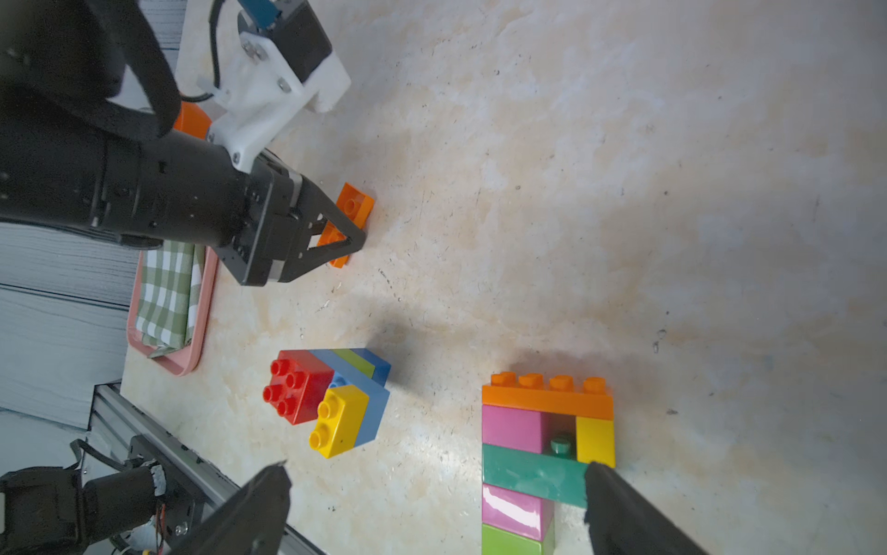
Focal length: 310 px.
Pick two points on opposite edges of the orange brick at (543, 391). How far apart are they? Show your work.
Physical size ~ 5.9 cm
Endpoints: (486, 385), (612, 399)
Size in pixels = sqrt((612 - 486)**2 + (399 - 385)**2) = 127 px
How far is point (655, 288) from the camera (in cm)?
15.9
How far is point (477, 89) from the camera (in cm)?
22.4
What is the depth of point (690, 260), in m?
0.153
